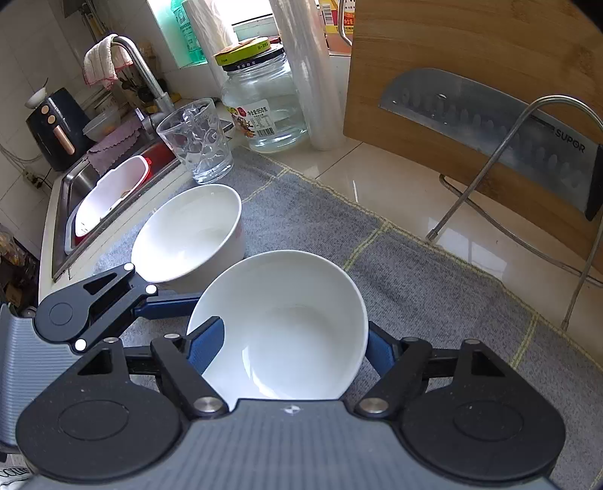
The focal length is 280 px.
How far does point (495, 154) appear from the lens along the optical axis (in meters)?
0.138

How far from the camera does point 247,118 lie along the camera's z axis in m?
0.321

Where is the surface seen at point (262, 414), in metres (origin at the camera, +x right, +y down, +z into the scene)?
(-0.006, 0.033, 0.051)

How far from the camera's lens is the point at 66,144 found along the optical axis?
694 mm

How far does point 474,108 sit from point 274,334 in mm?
196

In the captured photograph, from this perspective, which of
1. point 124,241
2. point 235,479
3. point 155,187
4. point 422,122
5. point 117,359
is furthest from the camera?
point 155,187

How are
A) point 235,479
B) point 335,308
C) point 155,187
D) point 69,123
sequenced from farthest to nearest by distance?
1. point 69,123
2. point 155,187
3. point 335,308
4. point 235,479

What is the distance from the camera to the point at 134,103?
0.843 m

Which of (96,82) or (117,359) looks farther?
(96,82)

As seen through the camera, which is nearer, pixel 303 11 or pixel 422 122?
pixel 422 122

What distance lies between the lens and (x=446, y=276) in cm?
19.0

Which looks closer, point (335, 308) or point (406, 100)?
point (335, 308)

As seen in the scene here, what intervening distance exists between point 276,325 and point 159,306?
0.075 m

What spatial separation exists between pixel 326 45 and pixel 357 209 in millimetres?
181

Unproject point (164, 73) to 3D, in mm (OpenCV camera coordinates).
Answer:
(-387, -555, 676)

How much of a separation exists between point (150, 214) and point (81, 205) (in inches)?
12.19

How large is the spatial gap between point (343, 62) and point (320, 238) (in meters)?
0.214

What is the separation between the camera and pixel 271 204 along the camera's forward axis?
0.290 m

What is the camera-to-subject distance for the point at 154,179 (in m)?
0.409

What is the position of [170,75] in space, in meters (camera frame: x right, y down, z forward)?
(-0.361, -0.533, 0.669)

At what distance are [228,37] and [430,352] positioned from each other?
43.7 centimetres

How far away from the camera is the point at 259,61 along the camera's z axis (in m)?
0.272

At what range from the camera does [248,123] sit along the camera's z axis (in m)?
0.328
